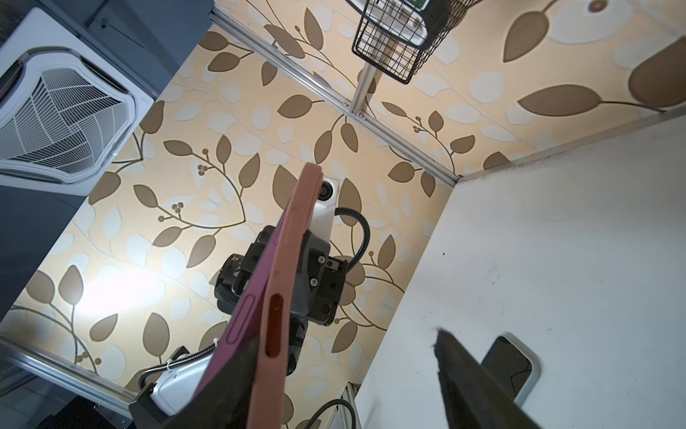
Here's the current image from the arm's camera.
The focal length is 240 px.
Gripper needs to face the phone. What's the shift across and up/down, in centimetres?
23.0 to the right / 24.7 down
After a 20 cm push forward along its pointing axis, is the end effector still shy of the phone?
nope
